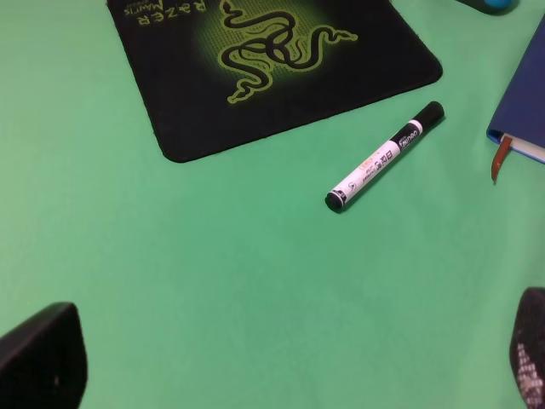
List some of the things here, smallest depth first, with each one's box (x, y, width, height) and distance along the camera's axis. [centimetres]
- dark blue notebook: [487, 16, 58, 147]; 45.3 cm
- black and white marker: [325, 101, 120, 110]; 46.1 cm
- black mouse pad: [108, 0, 334, 162]; 49.3 cm

